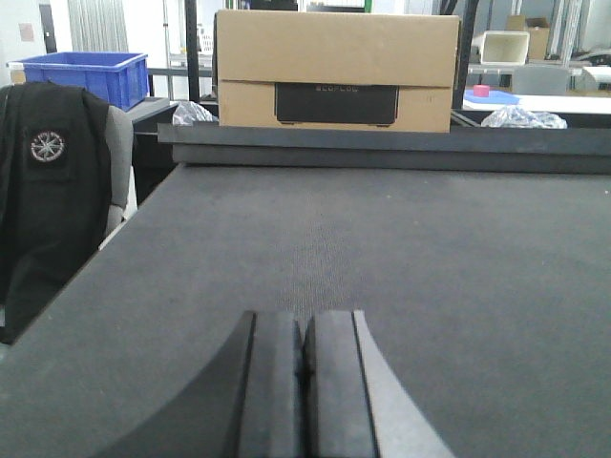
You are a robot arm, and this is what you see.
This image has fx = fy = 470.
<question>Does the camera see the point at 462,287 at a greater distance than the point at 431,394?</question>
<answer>Yes.</answer>
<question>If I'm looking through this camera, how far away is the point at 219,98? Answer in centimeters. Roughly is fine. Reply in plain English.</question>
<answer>Maybe 95cm.</answer>
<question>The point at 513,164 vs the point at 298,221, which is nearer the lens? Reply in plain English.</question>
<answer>The point at 298,221, I think.</answer>
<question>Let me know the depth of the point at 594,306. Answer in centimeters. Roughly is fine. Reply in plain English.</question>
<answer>Looks like 48cm.</answer>
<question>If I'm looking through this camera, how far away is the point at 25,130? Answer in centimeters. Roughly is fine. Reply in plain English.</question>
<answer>Somewhere near 98cm.</answer>
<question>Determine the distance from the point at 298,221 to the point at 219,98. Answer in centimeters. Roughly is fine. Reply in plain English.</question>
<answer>roughly 39cm</answer>
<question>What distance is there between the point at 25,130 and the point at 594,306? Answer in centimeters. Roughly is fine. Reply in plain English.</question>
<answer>Straight line: 103cm.</answer>
